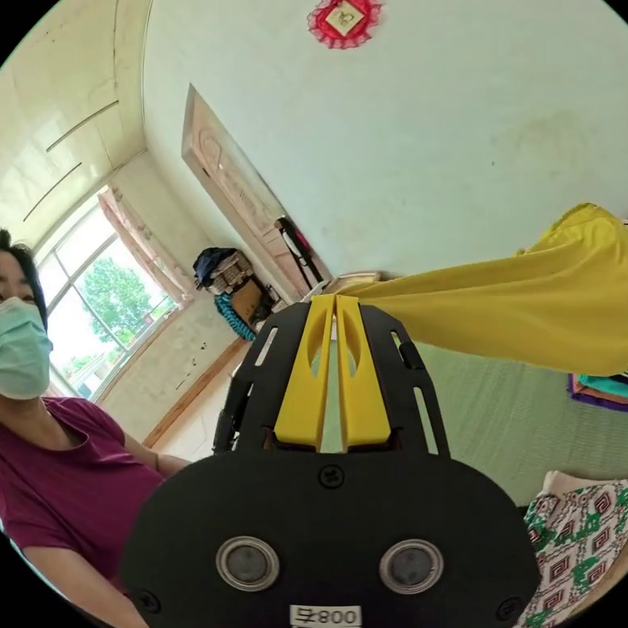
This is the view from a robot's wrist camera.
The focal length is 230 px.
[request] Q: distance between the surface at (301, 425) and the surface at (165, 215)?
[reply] Approx. 3.45 metres
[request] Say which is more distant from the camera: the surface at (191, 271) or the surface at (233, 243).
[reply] The surface at (191, 271)
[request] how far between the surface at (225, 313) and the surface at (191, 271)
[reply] Approx. 0.81 metres
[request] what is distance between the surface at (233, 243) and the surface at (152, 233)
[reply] Approx. 1.30 metres
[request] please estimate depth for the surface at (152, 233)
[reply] Approx. 2.46 metres
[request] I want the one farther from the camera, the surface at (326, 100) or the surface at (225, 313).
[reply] The surface at (225, 313)
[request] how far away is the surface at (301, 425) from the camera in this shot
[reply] Approx. 0.06 metres
